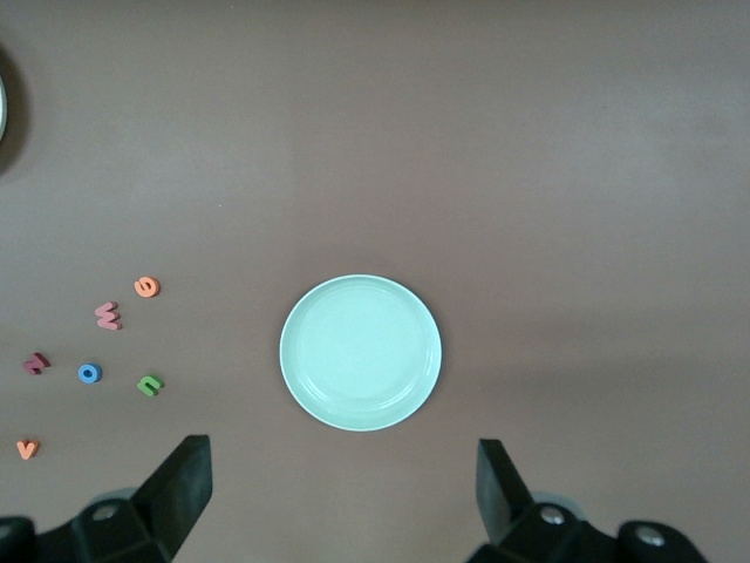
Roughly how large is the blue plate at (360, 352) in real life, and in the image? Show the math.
Actual size ≈ 19.9 cm
Opposite edges: (280, 353), (441, 353)
Size in pixels = 441 - 280 = 161 px
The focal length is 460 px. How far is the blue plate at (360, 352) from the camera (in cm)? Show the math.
Distance = focal length * actual size / size in pixels = 460 * 19.9 / 161 = 56.9 cm
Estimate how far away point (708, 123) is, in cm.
53.9
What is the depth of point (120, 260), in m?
0.57
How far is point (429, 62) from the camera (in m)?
0.53
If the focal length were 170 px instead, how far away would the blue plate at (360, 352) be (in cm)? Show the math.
Distance = focal length * actual size / size in pixels = 170 * 19.9 / 161 = 21.0 cm
